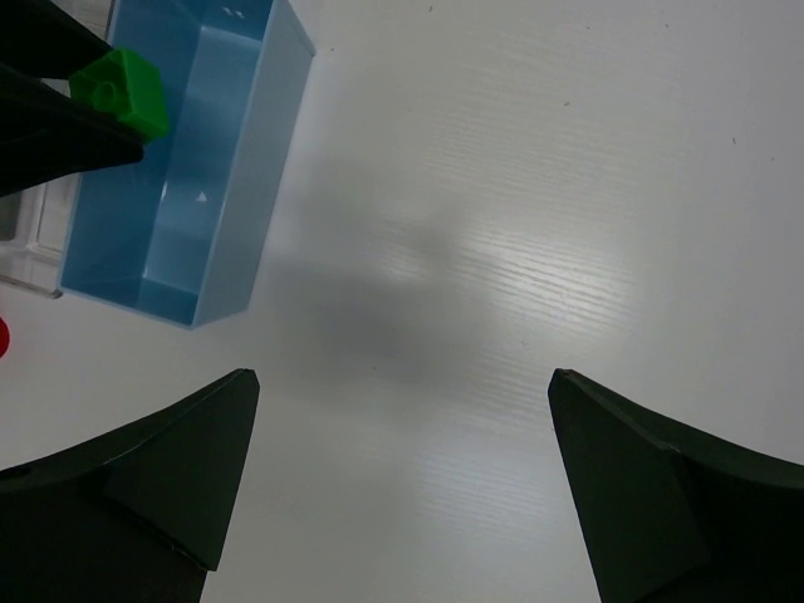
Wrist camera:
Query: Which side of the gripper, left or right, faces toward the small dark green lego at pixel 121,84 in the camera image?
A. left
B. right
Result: A. left
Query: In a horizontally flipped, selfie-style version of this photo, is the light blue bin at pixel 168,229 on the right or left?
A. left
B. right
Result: B. right
